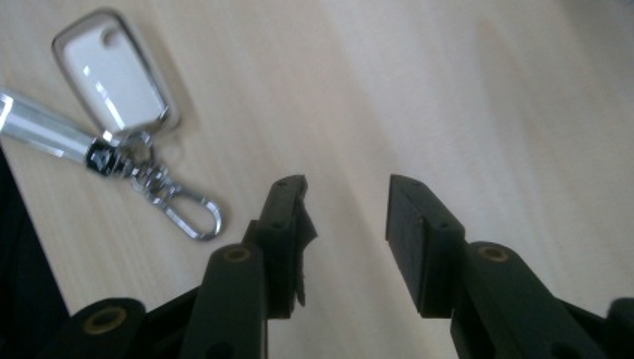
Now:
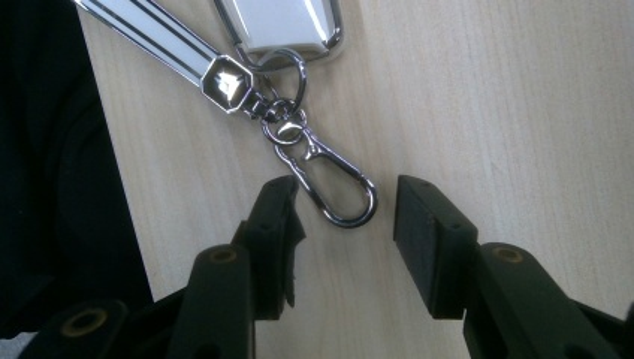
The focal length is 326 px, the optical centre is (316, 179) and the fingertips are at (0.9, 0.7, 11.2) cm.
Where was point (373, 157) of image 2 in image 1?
[218, 187]
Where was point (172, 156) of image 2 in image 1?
[78, 218]
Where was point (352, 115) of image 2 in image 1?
[197, 161]
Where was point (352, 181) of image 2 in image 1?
[207, 208]
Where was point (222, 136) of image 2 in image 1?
[111, 196]
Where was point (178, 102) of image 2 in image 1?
[77, 179]
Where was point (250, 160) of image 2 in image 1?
[134, 209]
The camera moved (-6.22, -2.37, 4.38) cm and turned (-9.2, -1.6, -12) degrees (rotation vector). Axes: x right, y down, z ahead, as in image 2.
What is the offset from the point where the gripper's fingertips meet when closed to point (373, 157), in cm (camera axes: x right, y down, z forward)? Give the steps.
In image 1: (218, 187)
Lens distortion: small
With the camera's turn undone = (218, 187) rotated by (9.2, 1.6, 12) degrees = (232, 115)
Disparity in x = 232 - 373 = -141 px
Pixels from centre = 232 - 316 = -84 px
Depth = (focal length * move right - pixels from centre * move ahead) / disparity = (326 * (-6.22) - (-84) * 4.38) / (-141) = (-2027.72 - (-367.92)) / (-141) = -1659.8 / (-141) = 11.8 cm
Right of the camera = (x - centre x) * depth / focal length = (373 - 316) * 11.8 / 326 = 2.1 cm
Down from the camera = (y - centre y) * depth / focal length = (157 - 179) * 11.8 / 326 = -0.8 cm
Offset = (right, down, depth) - fingertips = (2.1, -0.8, 11.8) - (0.9, 0.7, 11.2) = (1.2, -1.5, 0.6) cm
Between the fingers? maybe
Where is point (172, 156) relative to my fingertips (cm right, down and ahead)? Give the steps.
In image 1: (78, 218)
Lens distortion: small
With the camera's turn undone = (78, 218) rotated by (9.2, 1.6, 12) degrees = (93, 117)
Disparity in x = 93 - 172 = -79 px
Pixels from centre = 93 - 316 = -223 px
Depth = (focal length * move right - pixels from centre * move ahead) / disparity = (326 * (-6.22) - (-223) * 4.38) / (-79) = (-2027.72 - (-976.74)) / (-79) = -1050.98 / (-79) = 13.3 cm
Right of the camera = (x - centre x) * depth / focal length = (172 - 316) * 13.3 / 326 = -5.9 cm
Down from the camera = (y - centre y) * depth / focal length = (156 - 179) * 13.3 / 326 = -0.9 cm
Offset = (right, down, depth) - fingertips = (-5.9, -0.9, 13.3) - (0.9, 0.7, 11.2) = (-6.8, -1.6, 2.1) cm
Between the fingers? no
